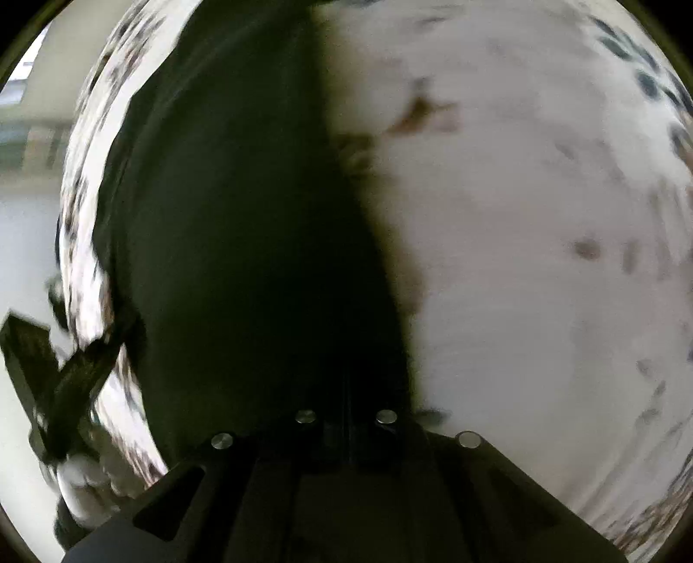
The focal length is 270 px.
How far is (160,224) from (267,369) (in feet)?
0.494

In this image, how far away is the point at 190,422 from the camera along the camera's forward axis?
183 millimetres

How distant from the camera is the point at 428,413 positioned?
0.130 metres

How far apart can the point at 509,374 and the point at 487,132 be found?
0.405 feet

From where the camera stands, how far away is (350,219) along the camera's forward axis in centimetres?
13.1

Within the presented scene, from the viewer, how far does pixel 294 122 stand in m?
0.131

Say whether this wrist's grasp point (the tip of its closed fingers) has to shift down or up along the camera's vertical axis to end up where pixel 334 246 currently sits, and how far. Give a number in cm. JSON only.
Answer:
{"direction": "up", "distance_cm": 6.0}

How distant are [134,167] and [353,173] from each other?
0.249 metres

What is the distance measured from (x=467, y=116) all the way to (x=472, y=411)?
155 millimetres

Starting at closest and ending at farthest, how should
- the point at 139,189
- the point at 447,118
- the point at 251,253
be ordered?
the point at 447,118 < the point at 251,253 < the point at 139,189

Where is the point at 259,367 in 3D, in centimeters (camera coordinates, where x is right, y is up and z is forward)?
(-5.0, -4.4, 14.8)

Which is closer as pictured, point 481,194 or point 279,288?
point 481,194

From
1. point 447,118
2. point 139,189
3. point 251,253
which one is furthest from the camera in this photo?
point 139,189

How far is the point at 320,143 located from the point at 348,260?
6.9 cm

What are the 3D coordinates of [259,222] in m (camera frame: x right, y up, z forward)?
(-0.047, 0.040, 0.140)

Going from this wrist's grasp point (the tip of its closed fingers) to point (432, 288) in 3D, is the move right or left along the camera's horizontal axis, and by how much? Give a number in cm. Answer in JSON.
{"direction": "right", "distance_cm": 4.2}

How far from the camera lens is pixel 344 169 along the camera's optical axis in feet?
0.429

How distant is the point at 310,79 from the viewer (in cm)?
12.7

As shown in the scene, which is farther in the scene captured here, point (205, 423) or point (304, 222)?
point (205, 423)

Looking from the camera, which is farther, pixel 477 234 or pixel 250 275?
pixel 250 275

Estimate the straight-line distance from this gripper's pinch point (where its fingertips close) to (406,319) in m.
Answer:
0.038

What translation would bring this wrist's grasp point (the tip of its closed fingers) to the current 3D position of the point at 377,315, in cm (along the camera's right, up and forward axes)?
(1.5, 2.6, 0.1)

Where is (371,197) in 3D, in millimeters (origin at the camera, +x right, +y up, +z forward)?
(14, 49, 129)

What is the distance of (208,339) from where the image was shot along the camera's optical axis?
16.2 centimetres

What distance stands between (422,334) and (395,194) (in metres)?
0.071

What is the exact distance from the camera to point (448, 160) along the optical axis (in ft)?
0.369

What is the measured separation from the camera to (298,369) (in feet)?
0.456
